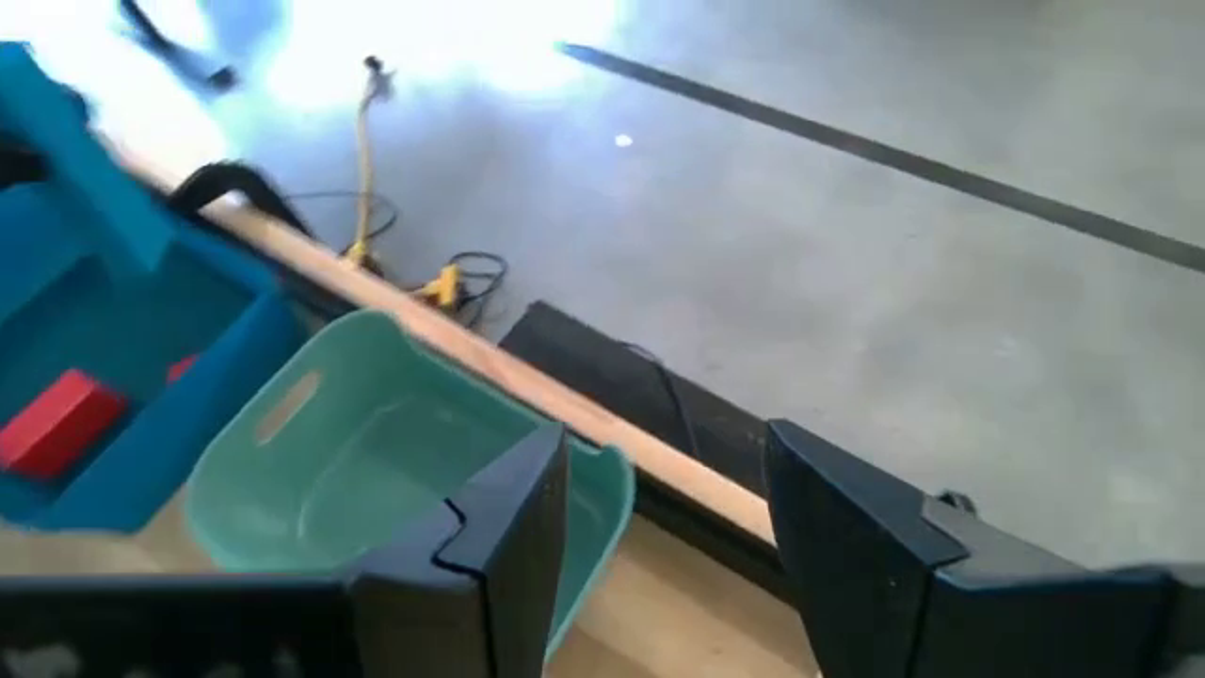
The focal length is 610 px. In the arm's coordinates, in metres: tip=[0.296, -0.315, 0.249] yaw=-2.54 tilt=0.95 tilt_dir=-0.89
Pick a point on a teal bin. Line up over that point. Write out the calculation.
Teal bin: pixel (373, 424)
Going straight down, the gripper lands at: (680, 643)
Gap right in the picture ≈ -0.194 m
Gap up in the picture ≈ 0.129 m
Picture right, in the arm's axes = (cos(yaw), sin(yaw)) = (cos(-2.54), sin(-2.54)) = (-0.824, -0.566)
Picture up, in the arm's axes = (-sin(yaw), cos(yaw)) = (0.566, -0.824)
Move = gap right × picture right + gap up × picture up = -0.194 × (-0.824, -0.566) + 0.129 × (0.566, -0.824) = (0.233, 0.004) m
New position = tip + move = (0.296, -0.315) + (0.233, 0.004) = (0.529, -0.311) m
Distance to move = √(0.233² + 0.004²) = 0.233 m
Lined up before moving (within 0.02 m)? 0.233 ≥ 0.02, so no
